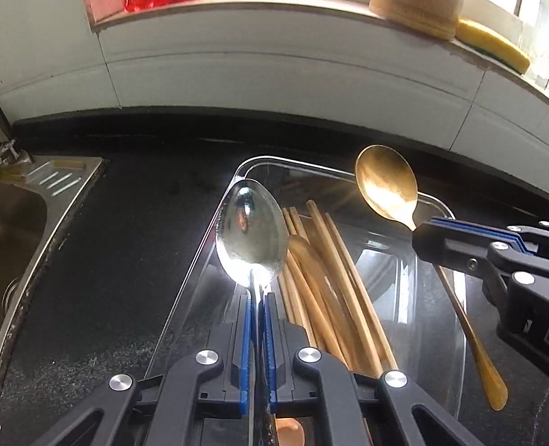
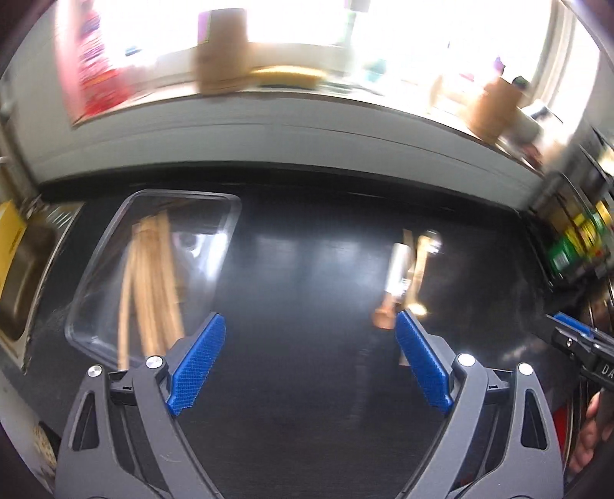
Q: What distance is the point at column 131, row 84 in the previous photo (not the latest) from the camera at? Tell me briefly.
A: 11.5 inches, roughly.
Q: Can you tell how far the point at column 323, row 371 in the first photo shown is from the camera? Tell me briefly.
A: Somewhere near 2.8 inches.
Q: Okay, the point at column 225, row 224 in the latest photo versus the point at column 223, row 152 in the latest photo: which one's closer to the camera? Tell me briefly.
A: It looks like the point at column 225, row 224 in the latest photo is nearer.
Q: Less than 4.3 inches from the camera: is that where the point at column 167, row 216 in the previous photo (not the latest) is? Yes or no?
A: No.
